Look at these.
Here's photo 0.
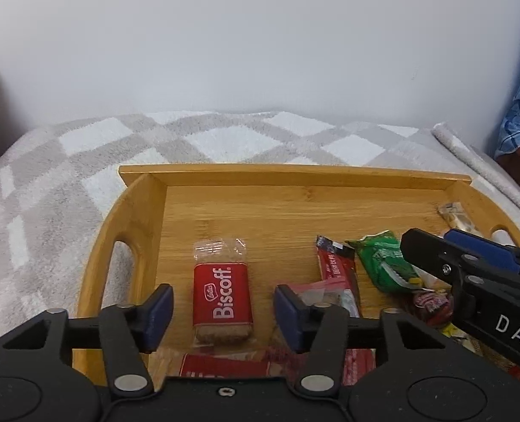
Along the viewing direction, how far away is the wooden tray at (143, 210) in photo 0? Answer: It's about 0.229 m away.
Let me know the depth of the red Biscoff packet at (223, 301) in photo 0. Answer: 0.188 m from the camera.
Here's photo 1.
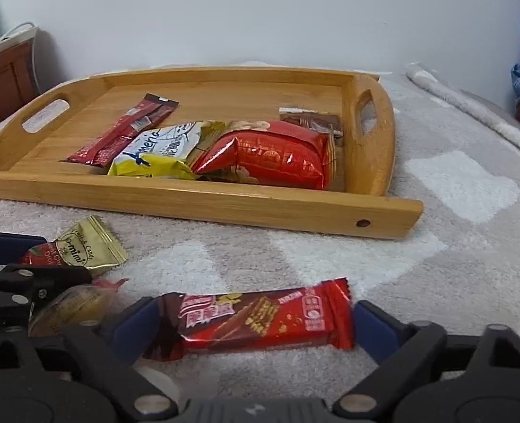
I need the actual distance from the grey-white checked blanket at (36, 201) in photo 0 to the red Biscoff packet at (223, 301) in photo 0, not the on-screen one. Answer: 0.221 m or so.
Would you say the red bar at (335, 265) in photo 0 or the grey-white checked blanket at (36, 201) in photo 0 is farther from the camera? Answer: It's the grey-white checked blanket.
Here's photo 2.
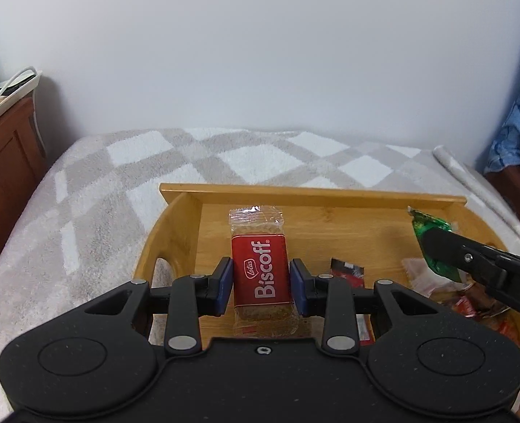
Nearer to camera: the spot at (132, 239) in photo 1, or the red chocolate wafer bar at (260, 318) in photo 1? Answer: The red chocolate wafer bar at (260, 318) in photo 1 is closer to the camera.
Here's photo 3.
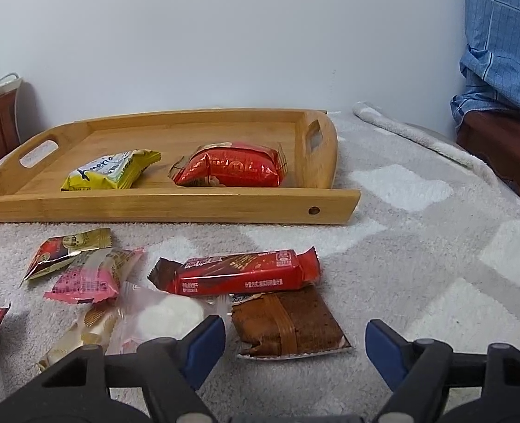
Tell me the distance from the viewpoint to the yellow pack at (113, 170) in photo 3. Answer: 0.287 m or so.
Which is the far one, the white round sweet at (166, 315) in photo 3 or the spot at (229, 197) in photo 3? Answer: I think the spot at (229, 197) in photo 3.
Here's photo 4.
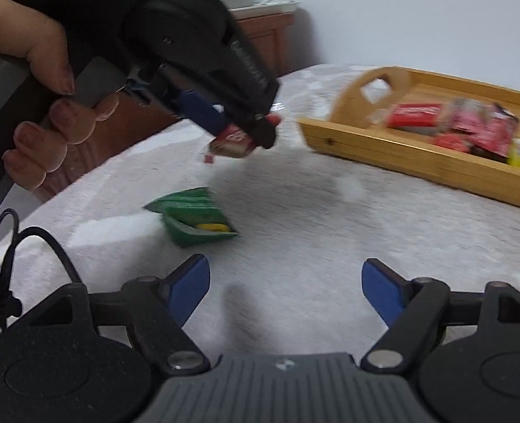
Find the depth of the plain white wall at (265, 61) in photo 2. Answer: I'd estimate 0.366 m.
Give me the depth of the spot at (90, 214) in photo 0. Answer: Depth: 0.253 m.
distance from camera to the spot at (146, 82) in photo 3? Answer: Its depth is about 0.650 m.
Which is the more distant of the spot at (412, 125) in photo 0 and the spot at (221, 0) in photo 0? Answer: I think the spot at (412, 125) in photo 0.
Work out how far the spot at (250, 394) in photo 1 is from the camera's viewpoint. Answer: I'd estimate 0.136 m.
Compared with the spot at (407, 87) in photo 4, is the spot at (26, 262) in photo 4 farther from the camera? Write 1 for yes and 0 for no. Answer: 0
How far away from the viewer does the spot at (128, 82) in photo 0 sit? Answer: Looks like 0.407 m.
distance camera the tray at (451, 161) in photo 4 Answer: The camera is 0.211 m from the tray at (451, 161) in photo 4.
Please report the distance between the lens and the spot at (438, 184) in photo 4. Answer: About 0.230 m from the camera.
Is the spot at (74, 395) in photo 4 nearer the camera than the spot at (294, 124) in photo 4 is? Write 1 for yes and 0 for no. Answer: 1
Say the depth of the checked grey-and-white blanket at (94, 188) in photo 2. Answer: I'd estimate 0.289 m.
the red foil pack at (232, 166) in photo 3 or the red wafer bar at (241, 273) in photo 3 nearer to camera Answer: Going with the red wafer bar.
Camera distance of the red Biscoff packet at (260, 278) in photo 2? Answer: It's roughly 0.148 m from the lens.
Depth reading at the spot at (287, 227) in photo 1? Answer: Roughly 0.202 m from the viewpoint.
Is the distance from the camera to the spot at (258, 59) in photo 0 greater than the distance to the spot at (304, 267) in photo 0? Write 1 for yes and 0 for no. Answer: 1
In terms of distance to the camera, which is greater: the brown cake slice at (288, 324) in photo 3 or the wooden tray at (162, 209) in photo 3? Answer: It would be the wooden tray.
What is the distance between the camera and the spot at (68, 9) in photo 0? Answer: About 0.307 m.
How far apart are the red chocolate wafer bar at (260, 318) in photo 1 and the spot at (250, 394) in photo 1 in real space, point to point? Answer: Close to 0.034 m.
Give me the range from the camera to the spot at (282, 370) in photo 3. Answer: Looks like 0.153 m.
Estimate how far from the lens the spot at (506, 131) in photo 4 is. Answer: Roughly 0.233 m.
